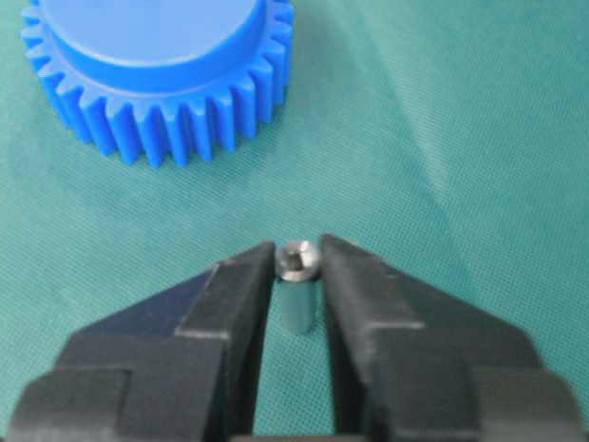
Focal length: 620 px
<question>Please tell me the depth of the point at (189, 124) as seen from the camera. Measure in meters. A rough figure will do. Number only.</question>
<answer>0.21</answer>
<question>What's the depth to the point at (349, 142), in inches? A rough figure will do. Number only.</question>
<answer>9</answer>
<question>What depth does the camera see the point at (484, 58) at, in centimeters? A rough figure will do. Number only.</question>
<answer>25</answer>
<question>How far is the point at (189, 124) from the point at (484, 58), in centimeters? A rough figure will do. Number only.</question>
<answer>12</answer>
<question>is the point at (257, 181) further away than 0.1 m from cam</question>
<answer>Yes</answer>
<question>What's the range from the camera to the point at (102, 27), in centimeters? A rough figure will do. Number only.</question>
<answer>19</answer>
